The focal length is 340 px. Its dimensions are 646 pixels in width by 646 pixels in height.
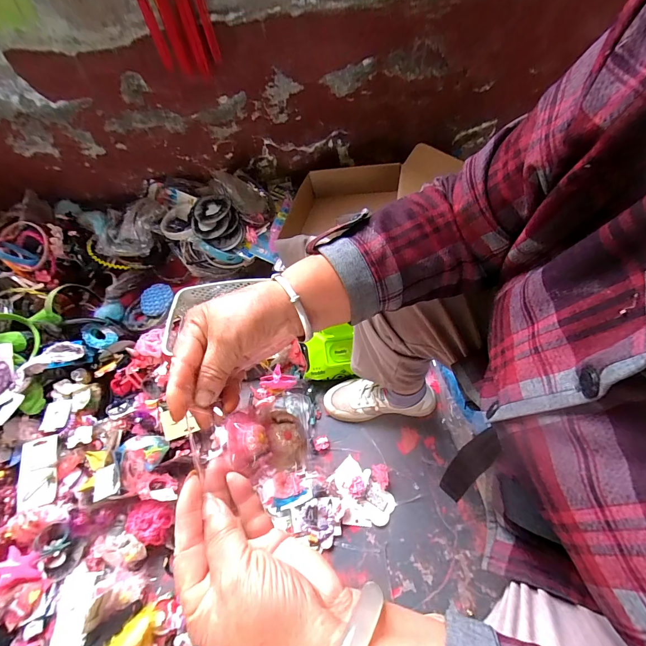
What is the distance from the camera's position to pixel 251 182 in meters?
0.96

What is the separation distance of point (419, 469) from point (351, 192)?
2.510ft

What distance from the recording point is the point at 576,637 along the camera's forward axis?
266mm

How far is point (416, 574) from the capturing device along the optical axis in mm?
617

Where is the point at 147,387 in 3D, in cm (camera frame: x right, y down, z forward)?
(-43.6, 16.0, 85.8)

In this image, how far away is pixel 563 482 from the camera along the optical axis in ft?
0.69

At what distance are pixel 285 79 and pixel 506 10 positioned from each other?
57.6cm

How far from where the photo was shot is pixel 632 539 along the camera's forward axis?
6.77 inches

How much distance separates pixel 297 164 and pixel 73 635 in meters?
1.23

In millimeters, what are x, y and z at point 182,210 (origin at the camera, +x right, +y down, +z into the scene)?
(-418, -338, 1009)

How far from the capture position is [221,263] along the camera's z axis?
3.011 feet

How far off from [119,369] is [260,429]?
2.381 feet

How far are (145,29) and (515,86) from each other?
3.388 ft

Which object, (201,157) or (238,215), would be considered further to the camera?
(201,157)

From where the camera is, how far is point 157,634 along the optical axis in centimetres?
60.8

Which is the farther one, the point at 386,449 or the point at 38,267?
the point at 38,267

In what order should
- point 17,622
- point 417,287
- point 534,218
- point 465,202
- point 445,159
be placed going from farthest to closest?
point 445,159 → point 17,622 → point 417,287 → point 465,202 → point 534,218

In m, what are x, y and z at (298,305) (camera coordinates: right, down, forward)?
(-0.020, -0.015, 0.277)

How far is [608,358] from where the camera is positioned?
17.8 centimetres

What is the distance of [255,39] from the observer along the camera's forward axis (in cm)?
83.0

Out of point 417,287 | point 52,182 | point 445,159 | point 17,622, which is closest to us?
point 417,287

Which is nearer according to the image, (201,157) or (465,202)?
(465,202)

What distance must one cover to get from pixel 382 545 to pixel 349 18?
45.98 inches
